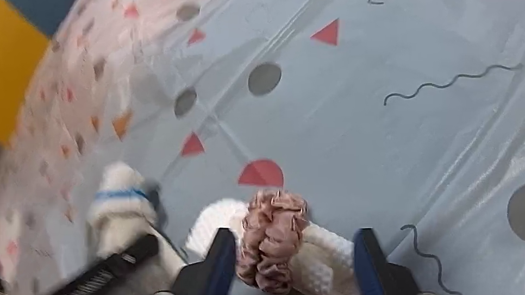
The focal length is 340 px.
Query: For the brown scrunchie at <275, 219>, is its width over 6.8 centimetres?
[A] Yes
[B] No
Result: [B] No
